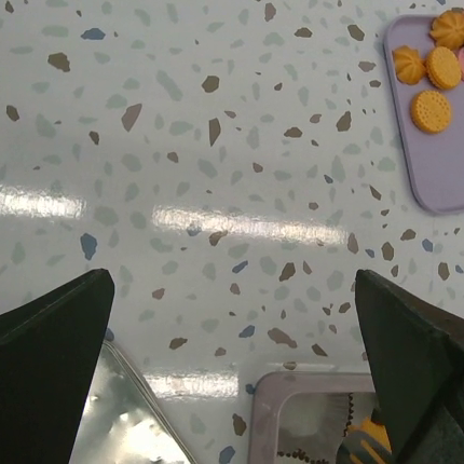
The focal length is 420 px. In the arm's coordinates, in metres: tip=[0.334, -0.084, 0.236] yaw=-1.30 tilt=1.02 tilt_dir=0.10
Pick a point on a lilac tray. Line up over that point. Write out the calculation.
Lilac tray: pixel (462, 167)
Where the gripper would land: (170, 274)
Error right in the picture ≈ 0.315 m
Error up in the picture ≈ 0.118 m
Picture right, in the arm's axes = (cos(yaw), sin(yaw)) = (cos(-1.30), sin(-1.30)) = (0.267, -0.964)
Picture up, in the arm's axes = (-sin(yaw), cos(yaw)) = (0.964, 0.267)
Move = error right · picture right + error up · picture up = 0.315 · (0.267, -0.964) + 0.118 · (0.964, 0.267) = (0.198, -0.272) m
New position = tip + move = (0.334, -0.084) + (0.198, -0.272) = (0.532, -0.356) m
Length of the move = √(0.198² + (-0.272)²) = 0.336 m
Already lined up (within 0.02 m)? 0.336 ≥ 0.02, so no
